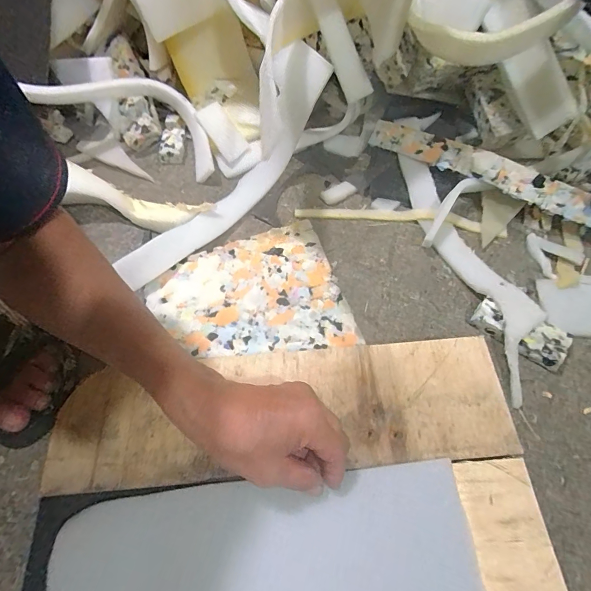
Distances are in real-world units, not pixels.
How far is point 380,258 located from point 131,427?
1.146 feet

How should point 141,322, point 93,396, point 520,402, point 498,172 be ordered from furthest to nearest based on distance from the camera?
point 498,172 > point 520,402 > point 93,396 > point 141,322

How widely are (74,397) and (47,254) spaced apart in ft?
0.51

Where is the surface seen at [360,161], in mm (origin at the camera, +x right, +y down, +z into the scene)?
(101, -208, 571)

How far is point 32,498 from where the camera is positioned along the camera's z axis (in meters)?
0.36

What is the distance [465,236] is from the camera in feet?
1.66

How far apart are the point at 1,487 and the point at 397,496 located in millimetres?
387

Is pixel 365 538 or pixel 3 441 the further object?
pixel 3 441

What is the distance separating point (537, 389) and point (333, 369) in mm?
239

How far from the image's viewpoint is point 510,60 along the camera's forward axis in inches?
16.76

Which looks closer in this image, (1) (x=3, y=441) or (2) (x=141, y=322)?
(2) (x=141, y=322)

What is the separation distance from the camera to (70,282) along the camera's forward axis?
276 mm

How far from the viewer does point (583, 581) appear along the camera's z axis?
0.32 meters

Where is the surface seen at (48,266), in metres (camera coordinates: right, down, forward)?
(-0.184, -0.021, 0.274)

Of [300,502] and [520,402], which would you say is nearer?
[300,502]

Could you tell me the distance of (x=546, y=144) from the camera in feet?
1.77

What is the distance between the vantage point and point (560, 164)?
518mm

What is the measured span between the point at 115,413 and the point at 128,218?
28.4 centimetres

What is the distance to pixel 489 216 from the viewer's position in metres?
0.52

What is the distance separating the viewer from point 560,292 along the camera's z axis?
0.46m

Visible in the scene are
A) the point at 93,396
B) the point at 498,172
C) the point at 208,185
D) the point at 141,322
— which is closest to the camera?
the point at 141,322

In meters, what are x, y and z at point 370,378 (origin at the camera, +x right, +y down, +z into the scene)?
(0.072, 0.079, 0.350)

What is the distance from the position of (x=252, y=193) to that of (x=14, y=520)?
0.45m
